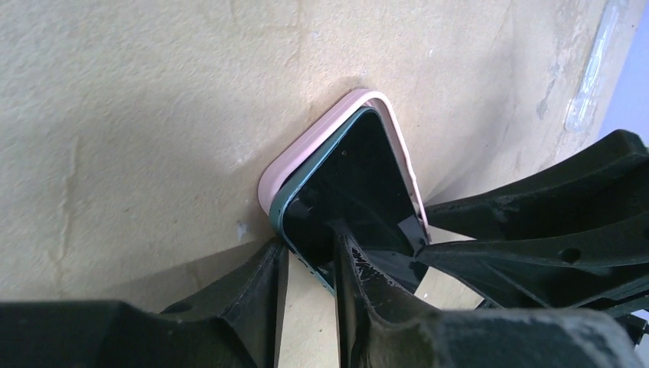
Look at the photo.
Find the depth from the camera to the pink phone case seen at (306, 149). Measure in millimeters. Roughly 135mm.
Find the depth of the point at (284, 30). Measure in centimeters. Roughly 12.0cm.
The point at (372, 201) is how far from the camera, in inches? Roughly 6.6in.
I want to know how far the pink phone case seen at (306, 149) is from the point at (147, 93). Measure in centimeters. Roughly 6.0cm.
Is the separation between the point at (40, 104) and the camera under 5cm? Nope.
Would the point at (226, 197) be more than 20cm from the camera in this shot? Nope.
